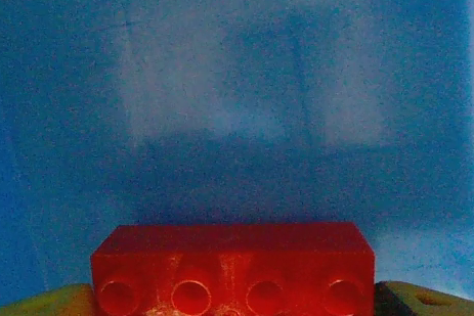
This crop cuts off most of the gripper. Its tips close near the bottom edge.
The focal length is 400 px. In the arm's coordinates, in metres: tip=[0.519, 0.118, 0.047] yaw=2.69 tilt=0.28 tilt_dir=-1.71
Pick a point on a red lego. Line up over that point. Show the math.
Red lego: at (265, 301)
Where the gripper would land: (234, 305)
Error right in the picture ≈ 0.008 m
Error up in the picture ≈ 0.007 m
Picture right, in the arm's axes = (cos(yaw), sin(yaw)) = (cos(2.69), sin(2.69)) = (-0.900, 0.436)
Picture up, in the arm's axes = (-sin(yaw), cos(yaw)) = (-0.436, -0.900)
Move = error right × picture right + error up × picture up = 0.008 × (-0.900, 0.436) + 0.007 × (-0.436, -0.900) = (-0.010, -0.003) m
Goal = tip + move = (0.519, 0.118) + (-0.010, -0.003) = (0.509, 0.115) m
Length of the move = √((-0.010)² + (-0.003)²) = 0.010 m
Lined up to begin with (within 0.02 m)? 0.010 < 0.02, so yes
